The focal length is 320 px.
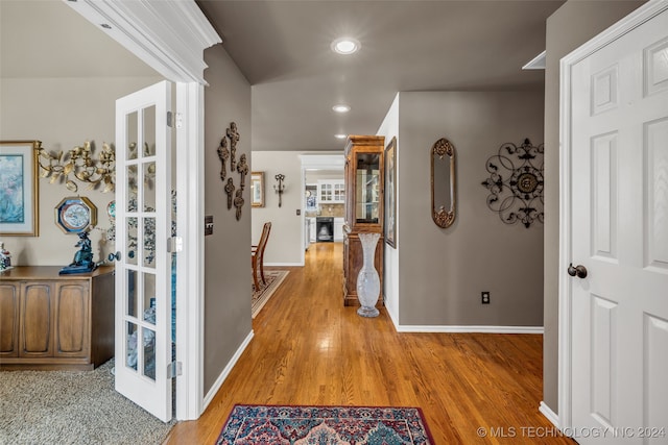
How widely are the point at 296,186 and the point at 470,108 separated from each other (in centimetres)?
410

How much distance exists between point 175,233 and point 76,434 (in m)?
1.18

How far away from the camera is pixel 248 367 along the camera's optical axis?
2.44 meters

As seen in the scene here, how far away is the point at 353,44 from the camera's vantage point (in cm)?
220

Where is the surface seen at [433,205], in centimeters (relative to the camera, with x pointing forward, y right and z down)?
(314, 99, -17)

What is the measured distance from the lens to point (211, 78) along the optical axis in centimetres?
208

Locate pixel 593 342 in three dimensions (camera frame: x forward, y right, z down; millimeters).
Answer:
(1542, 1263, 585)

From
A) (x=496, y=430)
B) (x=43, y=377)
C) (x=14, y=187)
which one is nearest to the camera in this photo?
(x=496, y=430)

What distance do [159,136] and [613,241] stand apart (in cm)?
236

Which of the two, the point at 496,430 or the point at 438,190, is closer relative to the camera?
the point at 496,430

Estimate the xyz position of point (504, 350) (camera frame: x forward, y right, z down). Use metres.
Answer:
(2.75, 1.48, 1.12)

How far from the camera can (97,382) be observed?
2.23 meters

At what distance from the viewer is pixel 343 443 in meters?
1.64

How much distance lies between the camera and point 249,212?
2.95 metres

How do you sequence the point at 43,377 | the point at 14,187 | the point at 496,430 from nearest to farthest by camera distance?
the point at 496,430 < the point at 43,377 < the point at 14,187

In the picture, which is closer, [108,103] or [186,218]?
[186,218]

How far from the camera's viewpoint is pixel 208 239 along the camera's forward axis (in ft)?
6.59

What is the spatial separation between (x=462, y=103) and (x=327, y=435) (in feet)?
9.88

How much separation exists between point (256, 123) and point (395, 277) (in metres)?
2.71

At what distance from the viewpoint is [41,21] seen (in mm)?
1946

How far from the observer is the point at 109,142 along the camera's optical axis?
9.22 feet

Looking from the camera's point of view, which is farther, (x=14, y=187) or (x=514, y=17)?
(x=14, y=187)

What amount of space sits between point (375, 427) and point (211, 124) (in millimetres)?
2064
